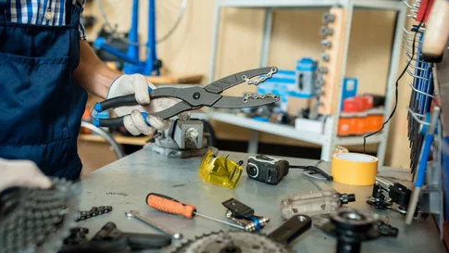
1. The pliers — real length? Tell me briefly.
Around 26.5 centimetres long.
